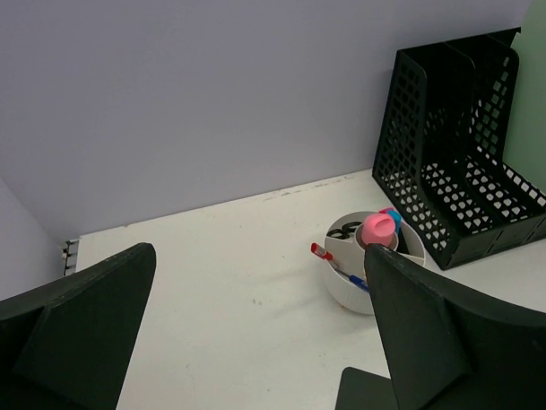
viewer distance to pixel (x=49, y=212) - 0.624 metres
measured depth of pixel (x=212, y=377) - 0.490 metres
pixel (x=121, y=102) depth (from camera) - 0.524 metres
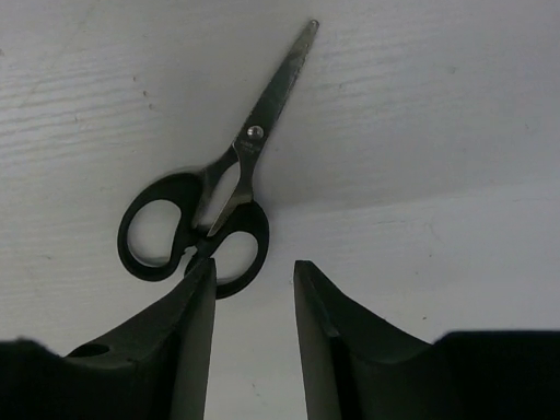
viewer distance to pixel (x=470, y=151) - 0.161 metres
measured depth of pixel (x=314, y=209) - 0.170 metres
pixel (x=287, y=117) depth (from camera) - 0.147 metres
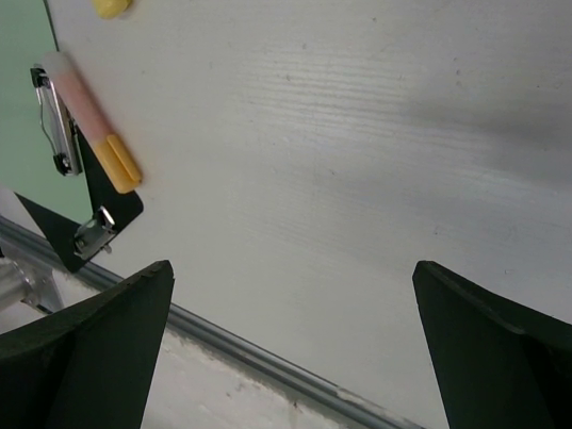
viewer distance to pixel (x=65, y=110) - 0.351 metres
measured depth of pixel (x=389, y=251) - 0.238 metres
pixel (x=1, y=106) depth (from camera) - 0.408 metres
